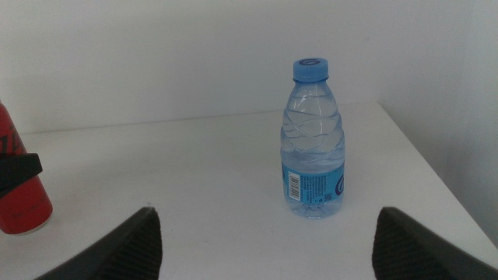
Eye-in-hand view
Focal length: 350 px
Estimate depth: the red can at (25, 203).
=> Estimated at 39.0 cm.
sideways offset the red can at (25, 203) vs gripper
=> Roughly 25.5 cm to the left.
